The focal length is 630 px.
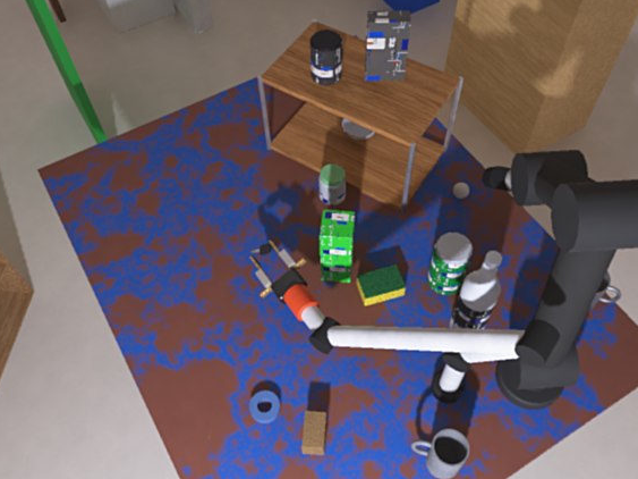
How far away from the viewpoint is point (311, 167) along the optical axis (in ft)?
5.613

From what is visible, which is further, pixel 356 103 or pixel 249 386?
pixel 356 103

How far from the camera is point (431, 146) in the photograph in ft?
5.668

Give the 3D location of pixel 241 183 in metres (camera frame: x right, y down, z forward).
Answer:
(-0.206, -0.151, 1.690)

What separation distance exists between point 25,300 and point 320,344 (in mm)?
1534

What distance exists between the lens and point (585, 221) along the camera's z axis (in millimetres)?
930

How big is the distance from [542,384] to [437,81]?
0.739m

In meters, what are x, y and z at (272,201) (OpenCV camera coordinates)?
(-0.122, -0.100, 1.654)

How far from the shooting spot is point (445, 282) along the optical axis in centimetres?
143.7

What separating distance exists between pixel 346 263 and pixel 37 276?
59.09 inches

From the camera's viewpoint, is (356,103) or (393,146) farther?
(393,146)

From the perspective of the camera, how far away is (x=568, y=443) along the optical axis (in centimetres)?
202.4

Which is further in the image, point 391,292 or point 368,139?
point 368,139

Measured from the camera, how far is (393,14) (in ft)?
4.587

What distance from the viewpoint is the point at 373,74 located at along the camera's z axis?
1.507m

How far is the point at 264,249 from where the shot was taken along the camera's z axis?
1.454m

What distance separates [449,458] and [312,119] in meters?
0.982
